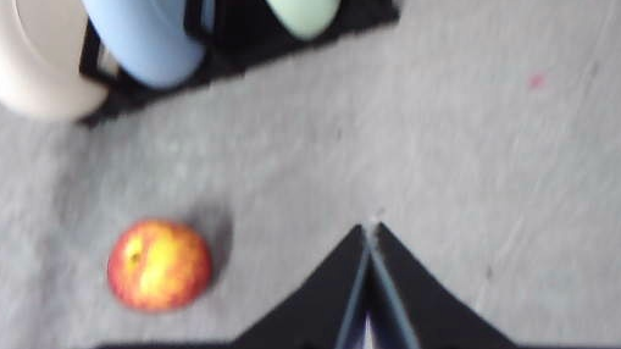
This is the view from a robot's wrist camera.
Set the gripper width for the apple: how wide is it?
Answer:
8.0 cm
